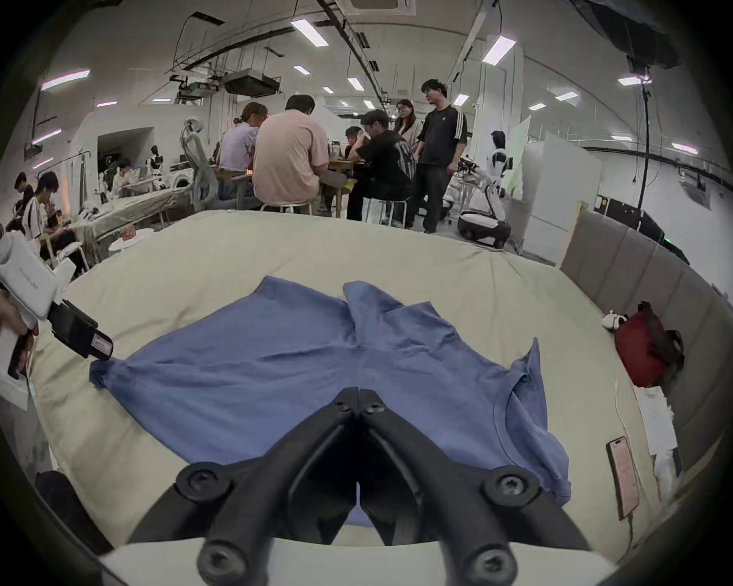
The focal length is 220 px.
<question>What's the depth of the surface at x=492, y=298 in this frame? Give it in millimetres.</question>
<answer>Roughly 526 millimetres</answer>
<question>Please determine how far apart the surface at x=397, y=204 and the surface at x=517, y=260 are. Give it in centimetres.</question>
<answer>Roughly 135.6 centimetres</answer>
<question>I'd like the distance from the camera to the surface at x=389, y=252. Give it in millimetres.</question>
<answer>Roughly 699 millimetres</answer>
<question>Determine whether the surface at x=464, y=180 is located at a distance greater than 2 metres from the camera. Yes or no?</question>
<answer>Yes</answer>
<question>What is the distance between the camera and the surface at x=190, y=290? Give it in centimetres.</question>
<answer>Roughly 40.4 centimetres</answer>
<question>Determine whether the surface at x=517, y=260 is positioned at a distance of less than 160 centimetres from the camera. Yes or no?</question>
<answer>Yes</answer>
